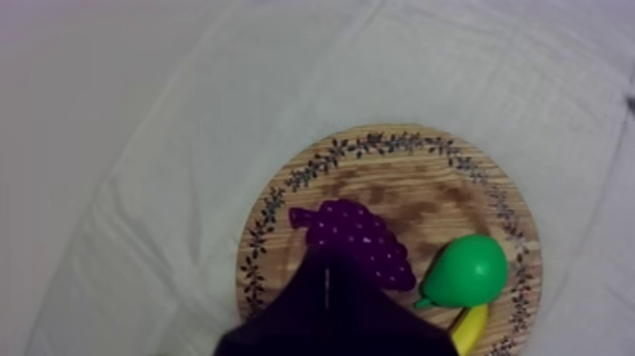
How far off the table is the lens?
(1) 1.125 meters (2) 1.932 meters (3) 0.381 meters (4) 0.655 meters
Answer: (3)
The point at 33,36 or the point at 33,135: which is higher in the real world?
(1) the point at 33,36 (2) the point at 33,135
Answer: (1)
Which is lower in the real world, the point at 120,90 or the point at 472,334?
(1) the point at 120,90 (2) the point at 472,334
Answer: (2)
